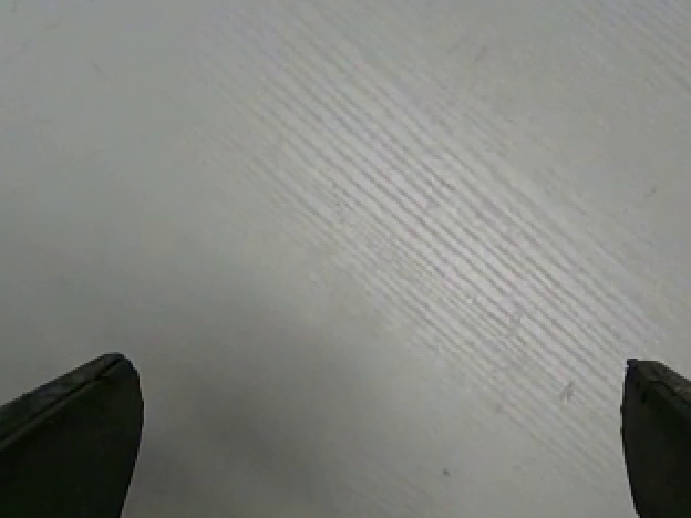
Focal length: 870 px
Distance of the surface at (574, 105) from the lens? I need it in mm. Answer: 310 millimetres
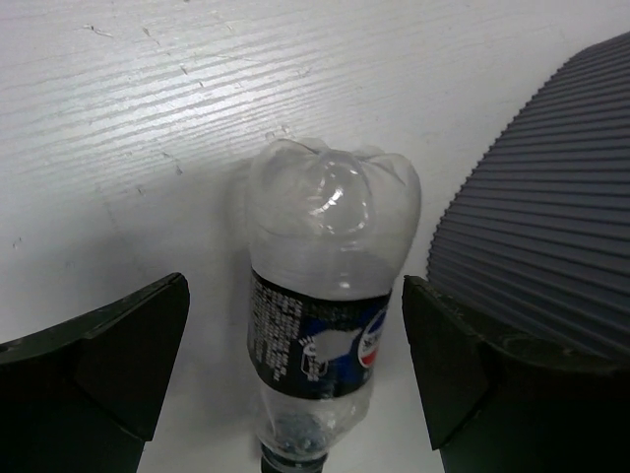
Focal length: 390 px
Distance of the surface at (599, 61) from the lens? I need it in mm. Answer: 175 millimetres
